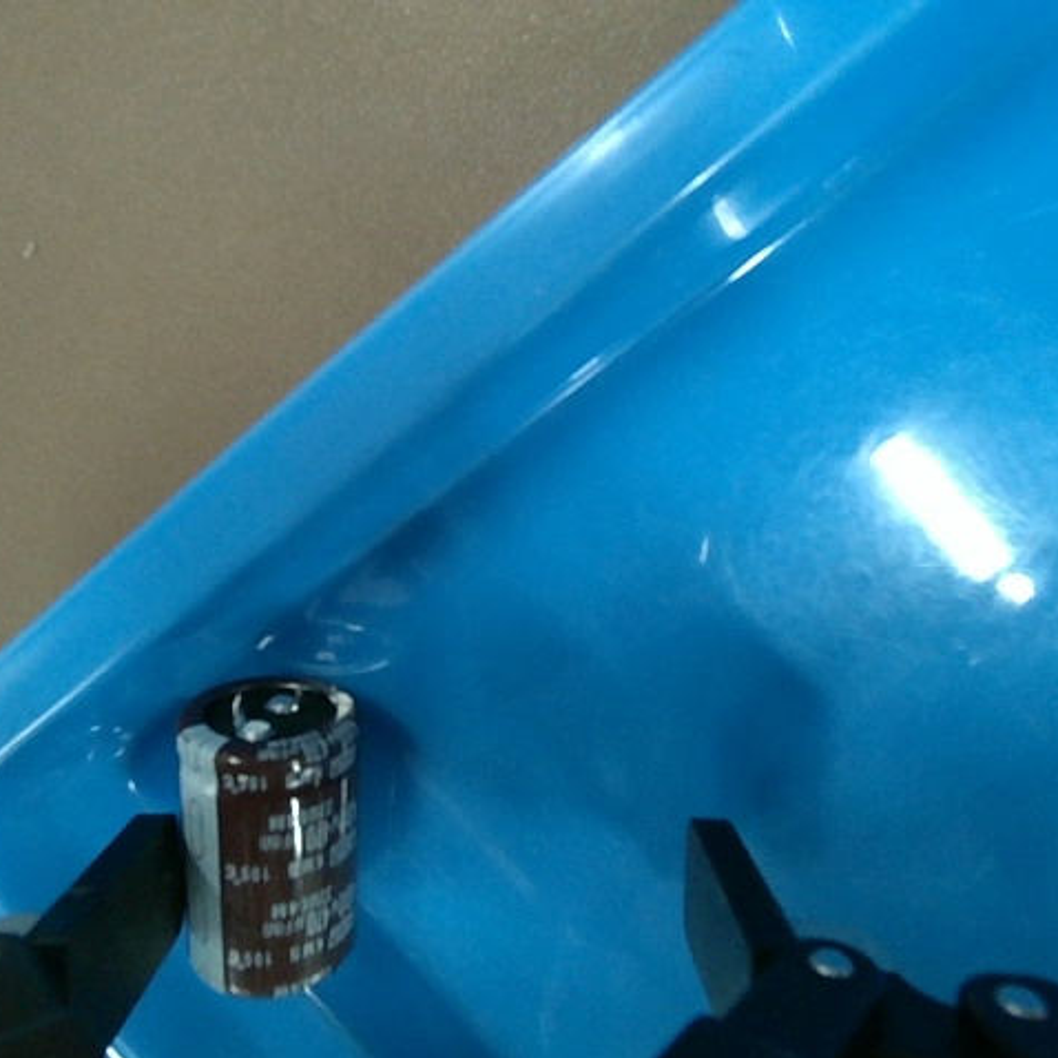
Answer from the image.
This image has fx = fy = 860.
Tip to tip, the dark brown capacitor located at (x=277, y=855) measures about 5.3 cm.
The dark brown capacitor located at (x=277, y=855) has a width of 2.8 cm.
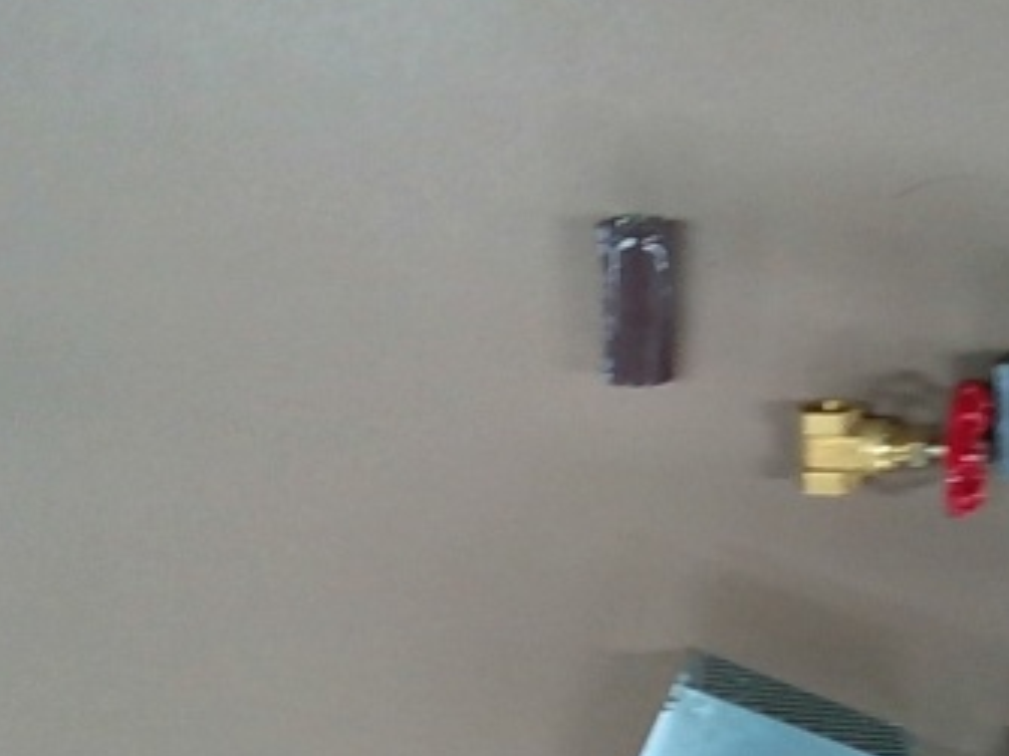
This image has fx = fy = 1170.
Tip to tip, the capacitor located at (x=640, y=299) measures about 6.4 cm.
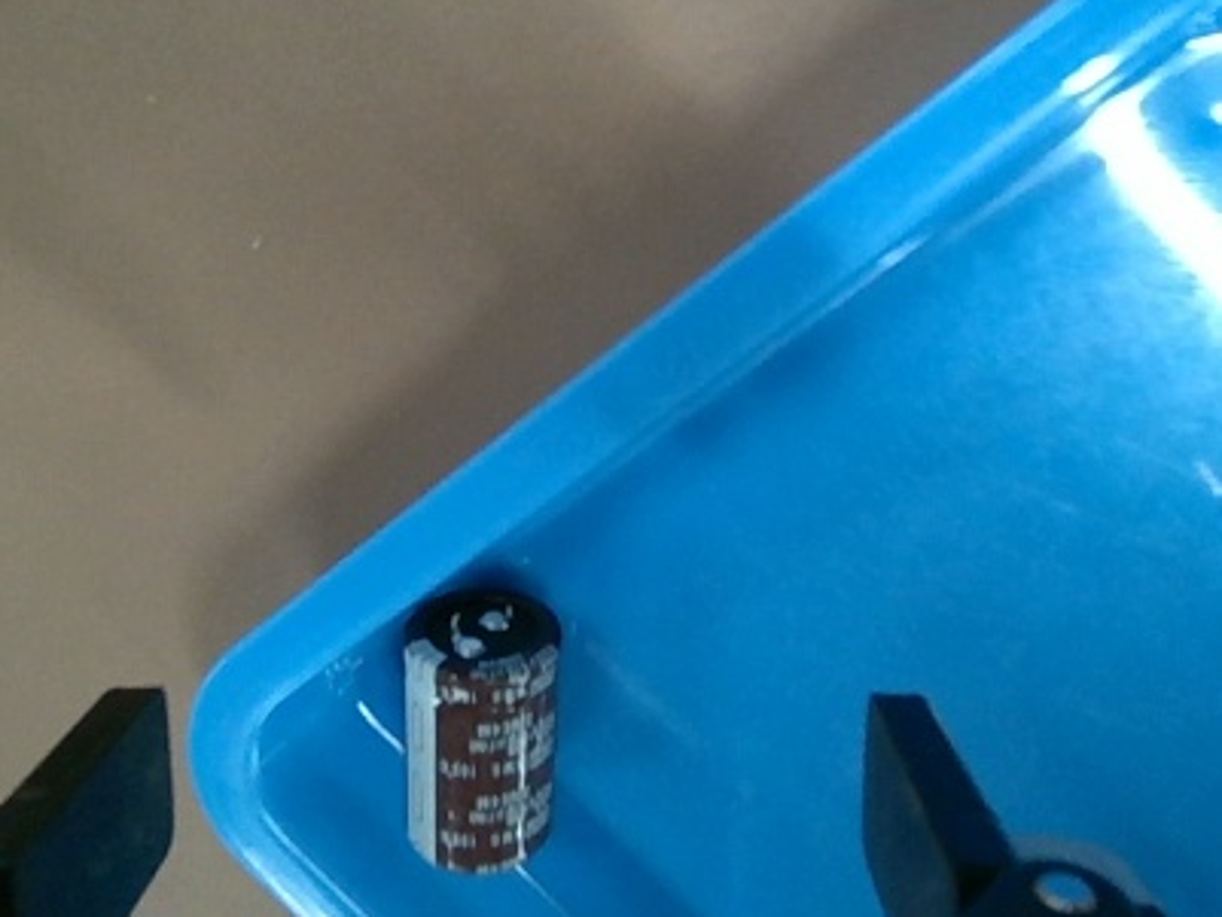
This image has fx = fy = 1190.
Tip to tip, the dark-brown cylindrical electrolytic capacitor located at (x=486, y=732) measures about 5.4 cm.
